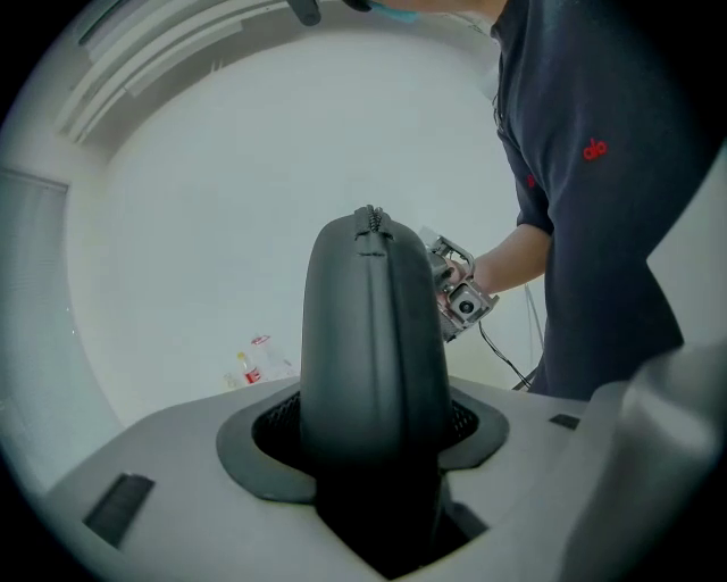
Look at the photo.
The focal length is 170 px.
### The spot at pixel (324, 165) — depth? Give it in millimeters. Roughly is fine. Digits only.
565

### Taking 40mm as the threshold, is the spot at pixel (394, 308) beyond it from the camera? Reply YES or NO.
YES

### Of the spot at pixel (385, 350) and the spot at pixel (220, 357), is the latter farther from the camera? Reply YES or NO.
YES

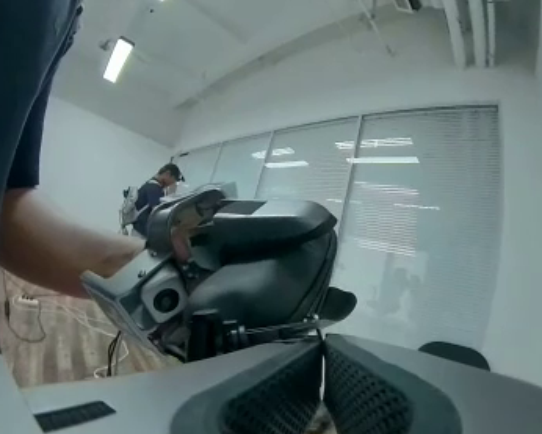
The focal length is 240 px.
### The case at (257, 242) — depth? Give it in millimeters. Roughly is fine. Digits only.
136

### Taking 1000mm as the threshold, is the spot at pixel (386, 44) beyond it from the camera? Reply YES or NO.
YES

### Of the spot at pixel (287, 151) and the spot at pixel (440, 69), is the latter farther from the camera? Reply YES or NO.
NO

